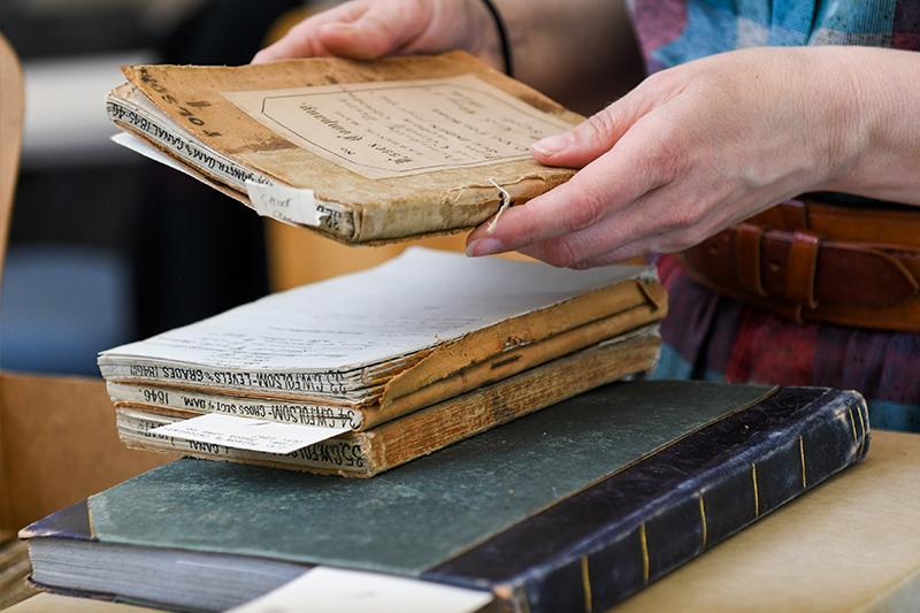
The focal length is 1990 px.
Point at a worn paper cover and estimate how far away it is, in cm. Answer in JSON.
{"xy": [372, 135], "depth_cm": 80.5}
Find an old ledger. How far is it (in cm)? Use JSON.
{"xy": [384, 364], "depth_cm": 73.5}
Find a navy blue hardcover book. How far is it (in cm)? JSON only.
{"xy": [475, 503], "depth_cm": 70.1}
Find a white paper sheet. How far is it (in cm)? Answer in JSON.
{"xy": [370, 312], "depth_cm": 83.2}
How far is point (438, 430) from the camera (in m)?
0.770
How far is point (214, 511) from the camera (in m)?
0.716
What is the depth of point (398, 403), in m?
0.743
